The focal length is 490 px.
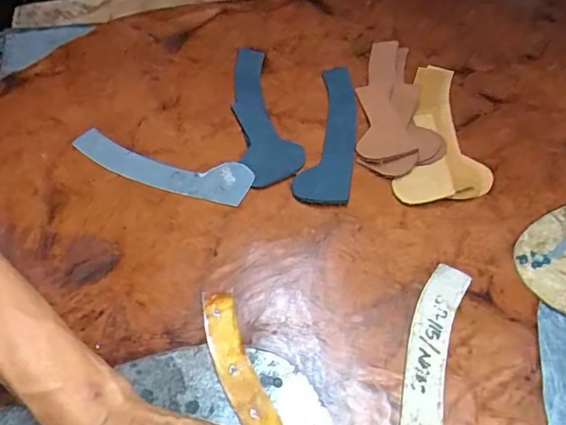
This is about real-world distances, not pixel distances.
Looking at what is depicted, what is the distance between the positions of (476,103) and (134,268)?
0.428m

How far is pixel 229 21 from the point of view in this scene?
0.678m

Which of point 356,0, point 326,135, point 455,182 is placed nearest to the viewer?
point 455,182

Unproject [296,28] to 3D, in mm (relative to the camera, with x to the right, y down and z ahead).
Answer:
(18, -246, 656)

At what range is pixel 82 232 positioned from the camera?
464 millimetres

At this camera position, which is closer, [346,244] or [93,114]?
[346,244]

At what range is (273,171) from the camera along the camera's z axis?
0.511 m

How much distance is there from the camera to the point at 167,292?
434mm

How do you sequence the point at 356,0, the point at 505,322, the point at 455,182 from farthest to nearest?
the point at 356,0, the point at 455,182, the point at 505,322

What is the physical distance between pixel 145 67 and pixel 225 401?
41.7cm

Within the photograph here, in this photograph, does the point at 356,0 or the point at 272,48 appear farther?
the point at 356,0

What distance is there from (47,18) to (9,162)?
288 millimetres

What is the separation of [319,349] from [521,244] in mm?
219

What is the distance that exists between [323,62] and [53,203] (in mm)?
353

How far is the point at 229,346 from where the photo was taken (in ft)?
1.322

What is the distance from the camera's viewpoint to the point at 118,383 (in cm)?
33.7

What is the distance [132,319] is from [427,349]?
246mm

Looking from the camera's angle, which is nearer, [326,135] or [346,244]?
[346,244]

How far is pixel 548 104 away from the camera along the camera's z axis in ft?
1.845

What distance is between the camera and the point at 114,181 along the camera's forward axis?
0.509 metres

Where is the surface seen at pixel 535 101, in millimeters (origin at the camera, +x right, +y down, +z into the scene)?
(292, -129, 568)

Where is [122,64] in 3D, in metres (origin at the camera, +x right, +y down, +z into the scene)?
(-0.199, -0.183, 0.609)

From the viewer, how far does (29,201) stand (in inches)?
19.15
